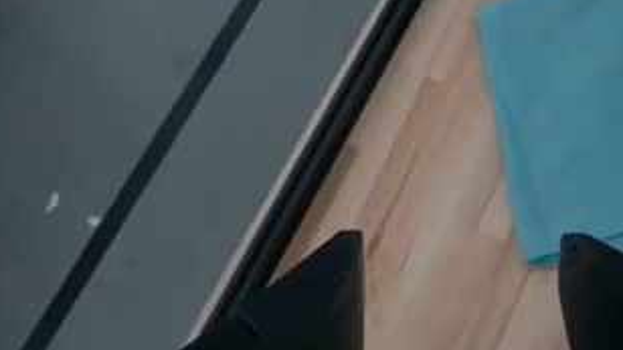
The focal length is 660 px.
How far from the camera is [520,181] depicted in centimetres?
44.5

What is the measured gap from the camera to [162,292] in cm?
160.1

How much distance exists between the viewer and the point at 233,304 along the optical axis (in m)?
0.509

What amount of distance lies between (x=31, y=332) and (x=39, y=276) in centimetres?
14.4

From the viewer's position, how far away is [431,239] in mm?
468

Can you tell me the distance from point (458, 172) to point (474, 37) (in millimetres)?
122

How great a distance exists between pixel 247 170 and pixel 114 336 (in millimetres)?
491

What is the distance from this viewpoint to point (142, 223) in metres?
1.716

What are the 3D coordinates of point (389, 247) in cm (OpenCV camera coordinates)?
(5.8, 5.3, 48.0)

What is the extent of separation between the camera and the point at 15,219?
1.905 m

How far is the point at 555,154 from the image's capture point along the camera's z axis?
1.450ft

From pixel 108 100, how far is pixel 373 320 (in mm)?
1645

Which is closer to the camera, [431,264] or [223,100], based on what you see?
[431,264]

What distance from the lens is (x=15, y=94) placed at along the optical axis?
213.9cm

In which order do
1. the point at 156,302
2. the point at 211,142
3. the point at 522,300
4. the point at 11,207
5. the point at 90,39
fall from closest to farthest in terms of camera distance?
the point at 522,300
the point at 156,302
the point at 211,142
the point at 11,207
the point at 90,39

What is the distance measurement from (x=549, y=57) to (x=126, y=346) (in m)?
1.348

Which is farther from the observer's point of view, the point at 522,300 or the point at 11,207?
the point at 11,207

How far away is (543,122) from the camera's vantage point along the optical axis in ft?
1.496

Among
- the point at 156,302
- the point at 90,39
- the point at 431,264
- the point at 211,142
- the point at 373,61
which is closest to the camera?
the point at 431,264

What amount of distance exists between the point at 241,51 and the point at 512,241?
4.832 ft

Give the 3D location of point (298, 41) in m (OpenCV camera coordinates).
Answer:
(-0.030, -0.356, 1.756)

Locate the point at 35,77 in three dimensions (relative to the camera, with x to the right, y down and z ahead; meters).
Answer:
(-0.838, -0.301, 2.133)
